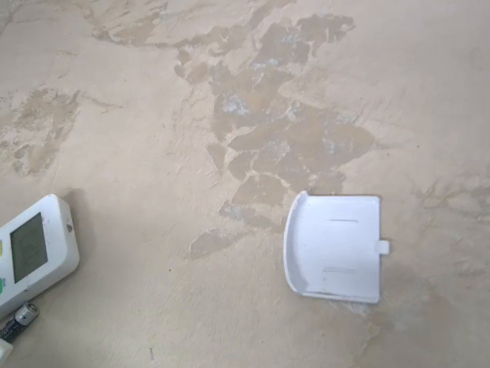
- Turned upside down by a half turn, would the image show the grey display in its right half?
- Yes
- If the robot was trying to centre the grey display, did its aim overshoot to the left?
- No
